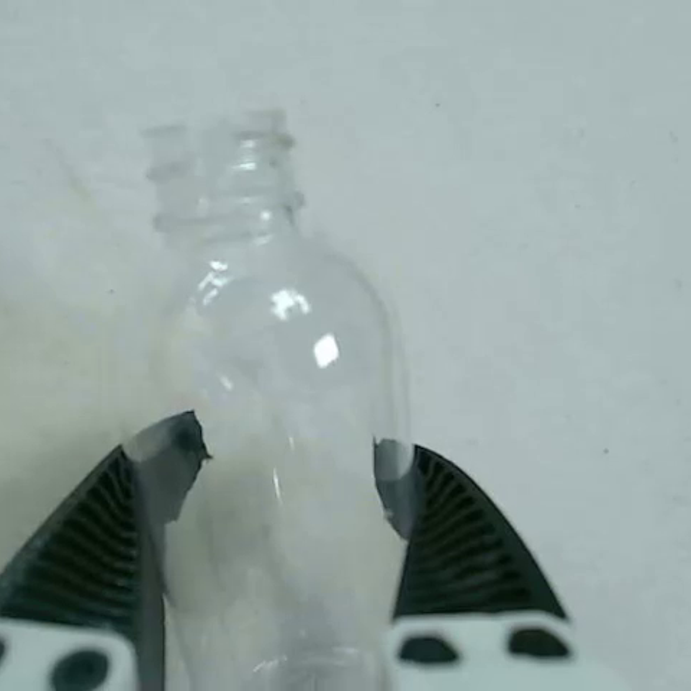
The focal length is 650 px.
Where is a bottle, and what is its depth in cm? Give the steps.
Location: (262, 359)
Endpoints: (167, 402), (403, 399)
Apparent span = sqrt((403 - 167)^2 + (402 - 399)^2) = 236 px
Physical span: about 5.6 cm
Distance from the camera = focal length * physical span / apparent span = 650 * 5.6 / 236 = 15.4 cm
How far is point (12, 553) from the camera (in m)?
0.123
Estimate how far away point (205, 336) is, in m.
0.142
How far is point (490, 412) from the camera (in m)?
0.168
